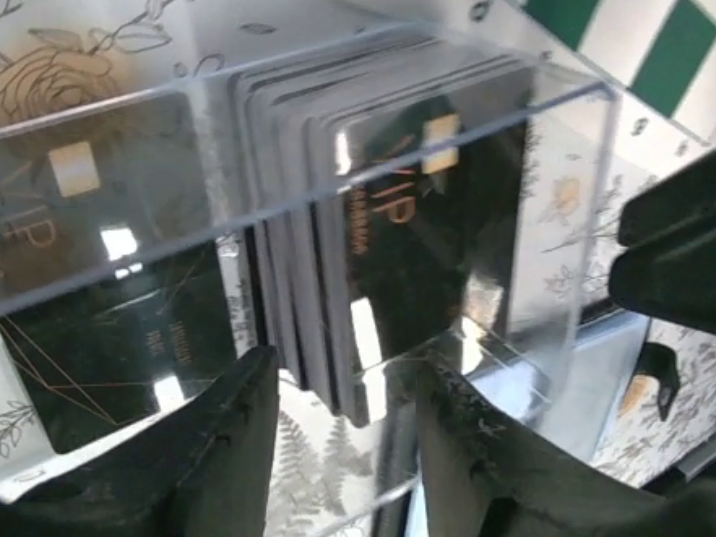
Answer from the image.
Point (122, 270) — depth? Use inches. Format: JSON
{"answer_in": 6.4}
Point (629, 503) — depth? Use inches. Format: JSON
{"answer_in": 2.5}
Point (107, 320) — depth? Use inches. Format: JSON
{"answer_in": 6.6}
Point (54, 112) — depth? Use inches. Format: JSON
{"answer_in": 5.7}
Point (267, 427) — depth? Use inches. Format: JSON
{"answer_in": 5.1}
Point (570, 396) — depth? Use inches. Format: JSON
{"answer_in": 12.4}
